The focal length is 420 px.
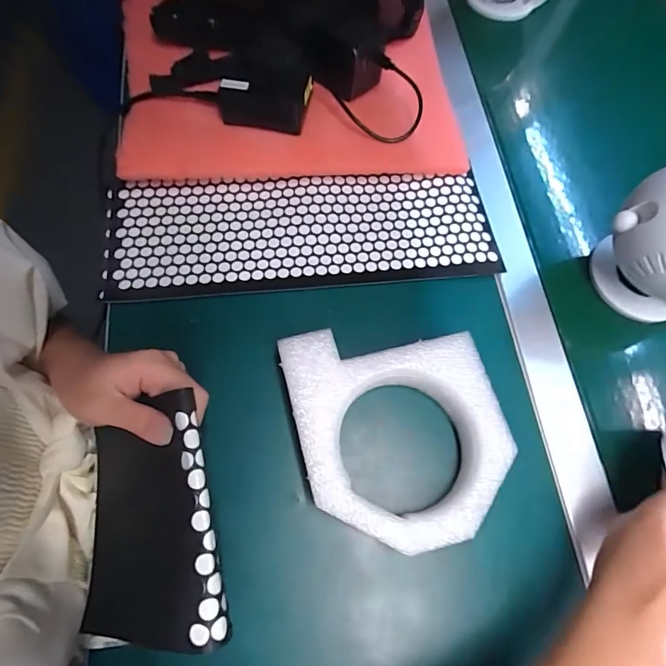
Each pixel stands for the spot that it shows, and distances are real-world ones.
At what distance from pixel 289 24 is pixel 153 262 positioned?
0.286 m

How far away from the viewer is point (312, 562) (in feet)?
0.984

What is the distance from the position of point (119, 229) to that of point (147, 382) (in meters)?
0.199

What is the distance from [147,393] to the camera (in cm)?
25.9

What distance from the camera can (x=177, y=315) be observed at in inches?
14.16

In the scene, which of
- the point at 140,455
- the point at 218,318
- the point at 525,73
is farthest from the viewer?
the point at 525,73

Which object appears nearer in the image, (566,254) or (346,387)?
(346,387)

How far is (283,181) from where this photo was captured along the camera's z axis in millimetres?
406

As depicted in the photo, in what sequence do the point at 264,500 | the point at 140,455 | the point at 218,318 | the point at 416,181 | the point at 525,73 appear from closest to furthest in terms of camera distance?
the point at 140,455 → the point at 264,500 → the point at 218,318 → the point at 416,181 → the point at 525,73

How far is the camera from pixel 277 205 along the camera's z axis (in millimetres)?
401

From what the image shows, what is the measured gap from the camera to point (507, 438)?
30.0 cm

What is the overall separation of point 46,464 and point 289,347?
0.577 feet

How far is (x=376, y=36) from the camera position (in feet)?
1.614

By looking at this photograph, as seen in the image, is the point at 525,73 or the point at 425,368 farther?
the point at 525,73

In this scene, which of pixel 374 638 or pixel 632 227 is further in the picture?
pixel 632 227

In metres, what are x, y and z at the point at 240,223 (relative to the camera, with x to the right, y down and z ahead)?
(-0.087, -0.102, 0.393)

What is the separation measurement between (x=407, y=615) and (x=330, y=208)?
338 millimetres

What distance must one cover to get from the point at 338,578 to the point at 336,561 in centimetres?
1.1

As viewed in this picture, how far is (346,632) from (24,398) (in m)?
0.267

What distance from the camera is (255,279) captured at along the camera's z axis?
1.227ft

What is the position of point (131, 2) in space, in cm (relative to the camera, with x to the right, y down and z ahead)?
(-22.8, -37.2, 47.4)

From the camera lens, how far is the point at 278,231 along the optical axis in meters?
0.390

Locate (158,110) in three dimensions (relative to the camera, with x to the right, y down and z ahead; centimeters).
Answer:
(-17.3, -22.0, 41.6)
